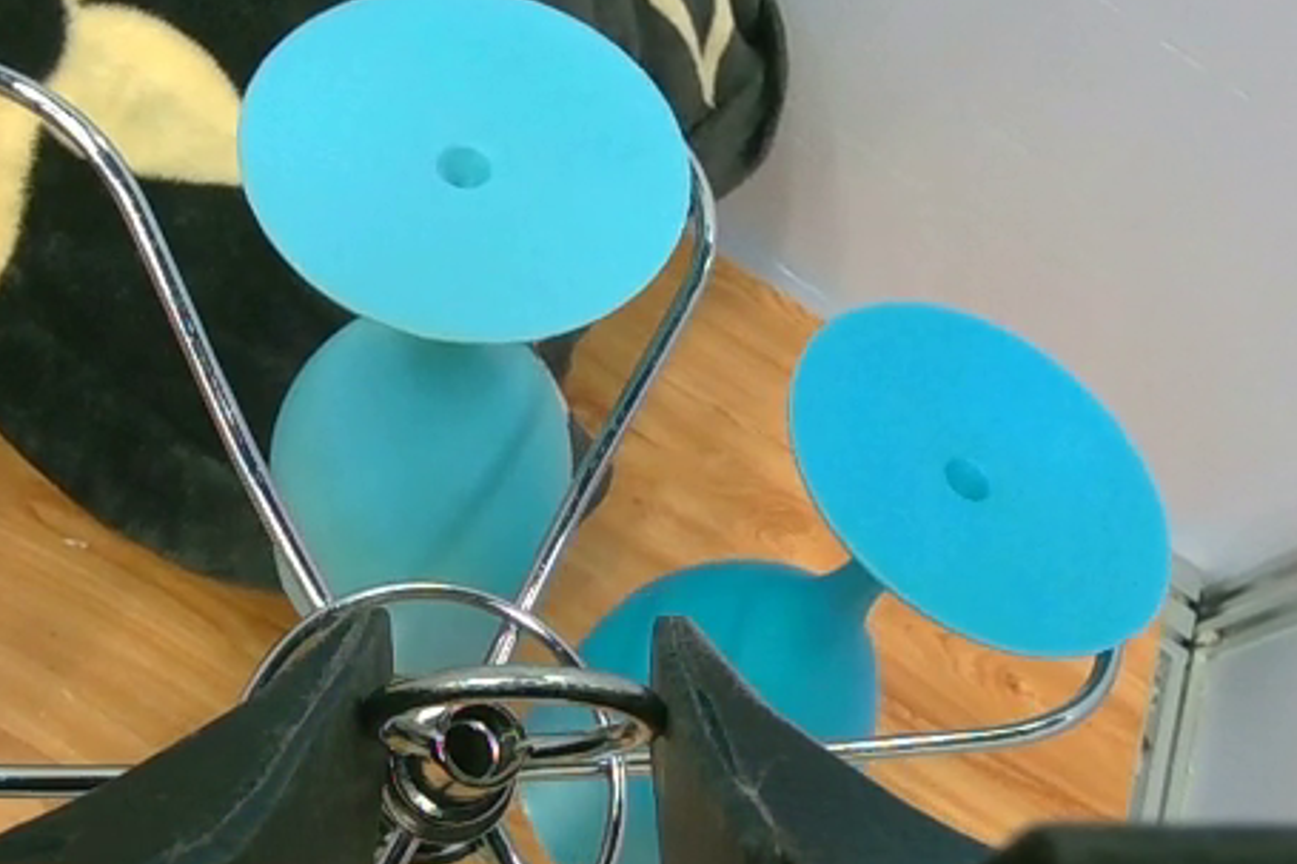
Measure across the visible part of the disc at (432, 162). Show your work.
True span ~ 7.4 cm
Endpoints: (240, 162), (688, 162)
Span in pixels = 688 - 240 = 448 px
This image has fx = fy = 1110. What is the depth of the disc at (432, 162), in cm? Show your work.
Distance from the camera = focal length * true span / span in pixels = 1110 * 7.4 / 448 = 18.3 cm
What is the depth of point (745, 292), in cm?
66.6
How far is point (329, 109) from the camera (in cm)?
18.0
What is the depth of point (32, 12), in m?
0.33
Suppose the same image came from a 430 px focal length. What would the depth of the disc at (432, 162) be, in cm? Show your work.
Distance from the camera = focal length * true span / span in pixels = 430 * 7.4 / 448 = 7.1 cm
